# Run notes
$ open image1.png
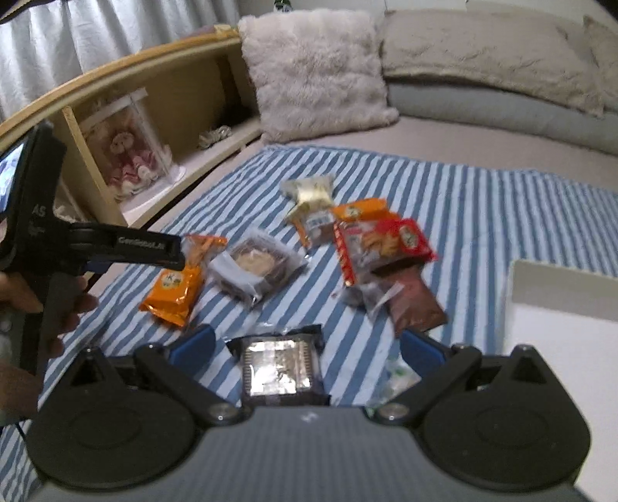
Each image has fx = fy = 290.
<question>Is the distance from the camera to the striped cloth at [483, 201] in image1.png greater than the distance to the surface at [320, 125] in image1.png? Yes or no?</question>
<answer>no</answer>
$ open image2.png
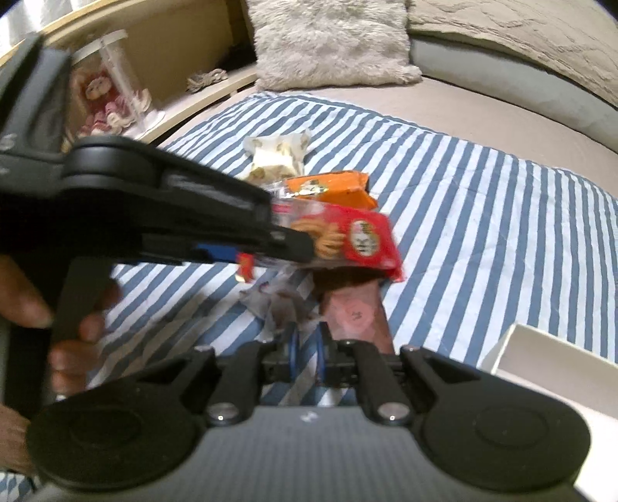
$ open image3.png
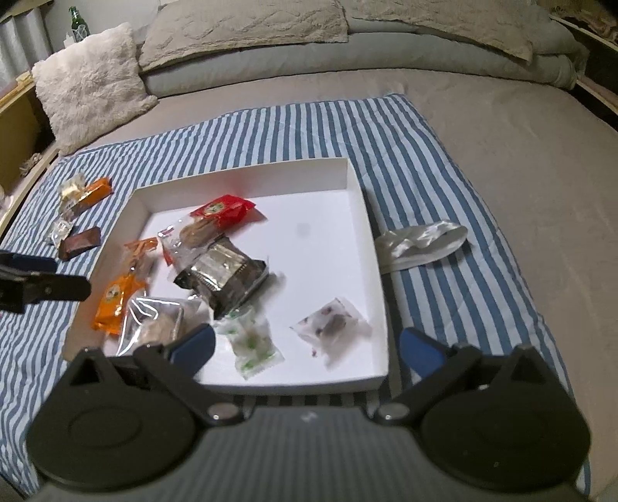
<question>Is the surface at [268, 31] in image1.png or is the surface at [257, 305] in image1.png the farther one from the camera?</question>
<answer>My answer is the surface at [268, 31] in image1.png.</answer>
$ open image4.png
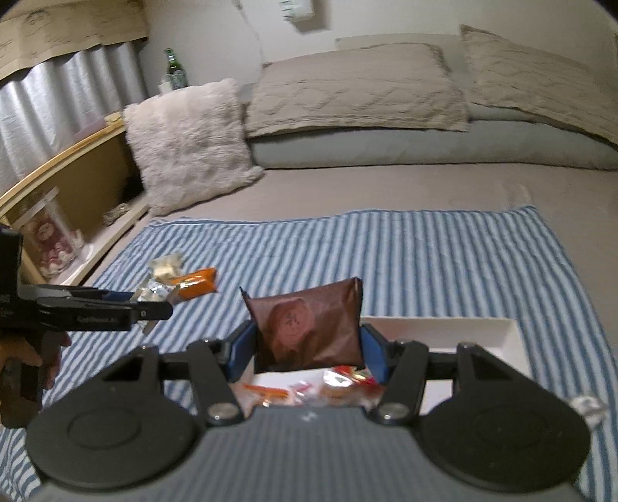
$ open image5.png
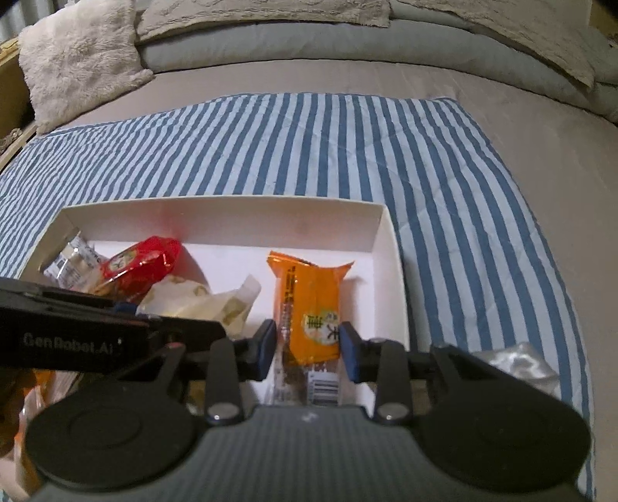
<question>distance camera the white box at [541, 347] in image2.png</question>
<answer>12.2 cm from the camera.</answer>
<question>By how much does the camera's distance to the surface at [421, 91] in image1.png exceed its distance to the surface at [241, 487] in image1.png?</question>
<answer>It's 61.4 cm farther away.</answer>
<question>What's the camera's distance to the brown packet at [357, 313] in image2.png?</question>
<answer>Somewhere near 19.5 cm.</answer>
